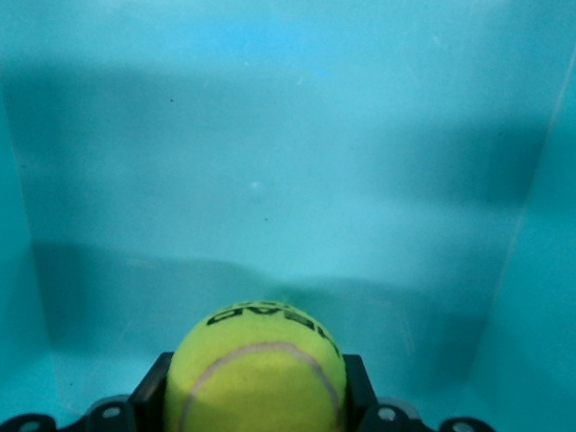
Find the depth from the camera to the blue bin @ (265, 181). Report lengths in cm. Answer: 16.8 cm
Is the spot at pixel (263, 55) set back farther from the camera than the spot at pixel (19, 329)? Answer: No
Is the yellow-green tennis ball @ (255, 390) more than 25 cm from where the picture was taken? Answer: No
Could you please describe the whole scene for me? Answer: The view looks into a turquoise-blue container with smooth walls and soft shadows across its surface. At the bottom edge, a yellow-green tennis ball with dark lettering sits between the black fingers of a gripper. Apart from a few tiny specks, nothing else is visible in the container.
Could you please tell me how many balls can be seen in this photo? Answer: There is one ball in the photo.
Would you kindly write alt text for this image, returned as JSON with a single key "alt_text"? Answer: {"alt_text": "A yellow-green tennis ball between black gripper fingers, seen against the inside of a blue bin."}
